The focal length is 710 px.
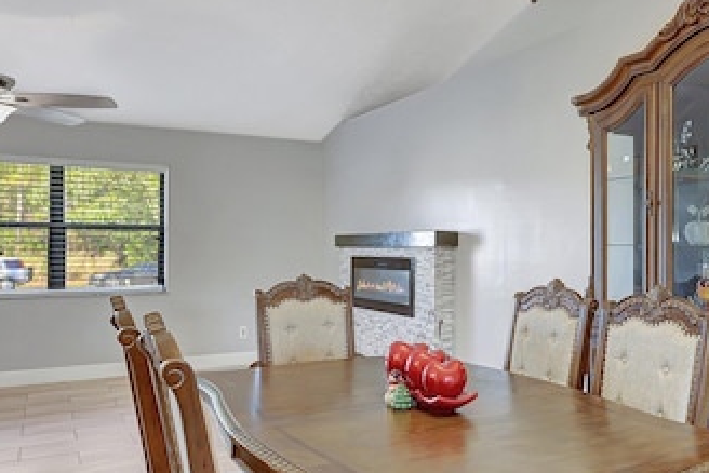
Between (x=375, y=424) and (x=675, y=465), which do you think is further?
(x=375, y=424)

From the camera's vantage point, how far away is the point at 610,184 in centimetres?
322

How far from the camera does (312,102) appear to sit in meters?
6.69

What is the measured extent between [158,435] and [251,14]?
12.0 ft

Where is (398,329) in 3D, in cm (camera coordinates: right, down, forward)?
(39, 78, 598)

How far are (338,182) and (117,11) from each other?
10.2 ft

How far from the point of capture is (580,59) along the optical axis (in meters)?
4.11

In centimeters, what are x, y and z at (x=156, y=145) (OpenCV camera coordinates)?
(-185, -87, 732)

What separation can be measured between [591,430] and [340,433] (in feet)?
2.16

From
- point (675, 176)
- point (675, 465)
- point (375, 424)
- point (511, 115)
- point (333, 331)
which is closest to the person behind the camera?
point (675, 465)

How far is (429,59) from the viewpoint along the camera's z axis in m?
5.45

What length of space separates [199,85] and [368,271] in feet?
7.05

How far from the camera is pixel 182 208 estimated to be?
7417 mm

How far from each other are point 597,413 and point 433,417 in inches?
18.9

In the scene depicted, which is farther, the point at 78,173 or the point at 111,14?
the point at 78,173

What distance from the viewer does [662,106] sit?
9.42 feet

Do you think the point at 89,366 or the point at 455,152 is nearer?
the point at 455,152

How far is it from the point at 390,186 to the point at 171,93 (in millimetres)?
2000

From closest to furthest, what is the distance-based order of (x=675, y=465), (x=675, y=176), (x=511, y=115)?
1. (x=675, y=465)
2. (x=675, y=176)
3. (x=511, y=115)

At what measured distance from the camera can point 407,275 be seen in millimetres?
5810

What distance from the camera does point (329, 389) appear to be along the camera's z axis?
2.39 meters

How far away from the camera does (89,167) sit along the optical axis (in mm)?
7133

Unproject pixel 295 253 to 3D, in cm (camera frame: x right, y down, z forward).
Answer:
(-60, 19, 782)
